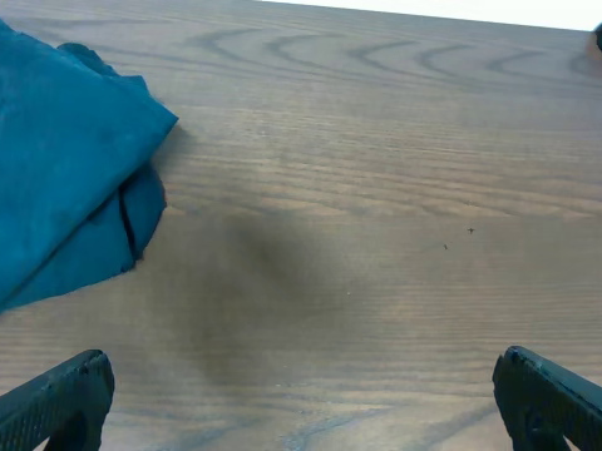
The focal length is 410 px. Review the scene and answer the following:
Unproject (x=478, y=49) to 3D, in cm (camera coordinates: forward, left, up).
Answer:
(57.8, -25.5, 25.3)

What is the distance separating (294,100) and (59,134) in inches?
10.20

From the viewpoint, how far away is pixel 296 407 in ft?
1.04

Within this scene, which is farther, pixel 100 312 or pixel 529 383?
pixel 100 312

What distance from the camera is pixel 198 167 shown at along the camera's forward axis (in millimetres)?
417

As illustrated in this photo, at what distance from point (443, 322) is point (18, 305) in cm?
35.8

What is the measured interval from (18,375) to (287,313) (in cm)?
20.9

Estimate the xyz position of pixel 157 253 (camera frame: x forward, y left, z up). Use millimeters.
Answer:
(366, 129, -25)

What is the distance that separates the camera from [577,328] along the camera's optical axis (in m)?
0.38

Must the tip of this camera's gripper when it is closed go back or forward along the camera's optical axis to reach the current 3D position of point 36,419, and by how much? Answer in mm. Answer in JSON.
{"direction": "back", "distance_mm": 25}

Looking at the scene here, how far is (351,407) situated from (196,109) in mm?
343

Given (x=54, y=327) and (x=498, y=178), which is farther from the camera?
(x=498, y=178)

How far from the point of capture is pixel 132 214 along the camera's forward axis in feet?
1.14

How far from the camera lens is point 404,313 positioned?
36.8 cm

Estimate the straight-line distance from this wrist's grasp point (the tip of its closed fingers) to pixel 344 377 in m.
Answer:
0.26

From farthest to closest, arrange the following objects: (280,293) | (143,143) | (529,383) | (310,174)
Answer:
(310,174), (280,293), (143,143), (529,383)

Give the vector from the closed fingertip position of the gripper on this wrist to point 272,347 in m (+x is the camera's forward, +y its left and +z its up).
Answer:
(0.243, 0.024, -0.068)

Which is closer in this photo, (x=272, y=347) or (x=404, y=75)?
(x=272, y=347)

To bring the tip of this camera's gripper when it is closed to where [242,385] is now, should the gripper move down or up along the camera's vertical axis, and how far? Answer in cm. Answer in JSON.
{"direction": "down", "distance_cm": 9.2}

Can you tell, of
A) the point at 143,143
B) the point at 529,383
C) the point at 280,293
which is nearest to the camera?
the point at 529,383

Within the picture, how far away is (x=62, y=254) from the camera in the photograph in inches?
12.05

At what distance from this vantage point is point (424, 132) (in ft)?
1.59

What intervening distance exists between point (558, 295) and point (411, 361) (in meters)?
0.18

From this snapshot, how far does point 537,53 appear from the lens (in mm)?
593

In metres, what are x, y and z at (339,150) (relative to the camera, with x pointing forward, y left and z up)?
(0.452, -0.042, 0.083)

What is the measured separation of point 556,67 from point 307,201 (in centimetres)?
45.1

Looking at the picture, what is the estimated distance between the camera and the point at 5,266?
27.9cm
